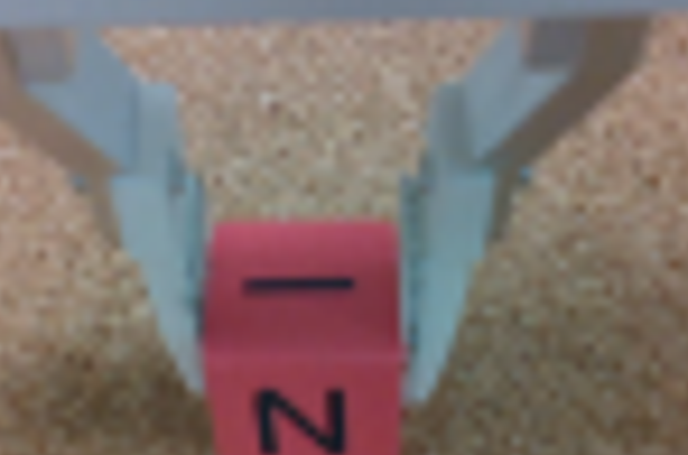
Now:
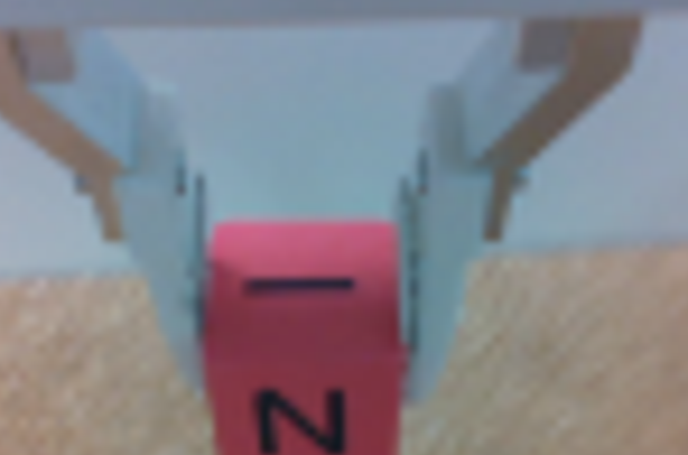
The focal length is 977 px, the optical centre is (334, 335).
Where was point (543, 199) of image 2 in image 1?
out of view
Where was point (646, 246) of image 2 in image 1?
out of view
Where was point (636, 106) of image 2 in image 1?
out of view
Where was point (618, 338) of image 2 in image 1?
out of view
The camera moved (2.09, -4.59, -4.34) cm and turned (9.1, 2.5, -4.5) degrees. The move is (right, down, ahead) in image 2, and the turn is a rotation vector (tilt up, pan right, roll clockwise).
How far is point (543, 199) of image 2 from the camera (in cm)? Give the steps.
Same point in image 1: out of view, so can't triangulate
Depth by eye ≈ 38.5 cm
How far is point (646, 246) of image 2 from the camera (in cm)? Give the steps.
Same point in image 1: out of view, so can't triangulate
Depth by eye ≈ 39.2 cm
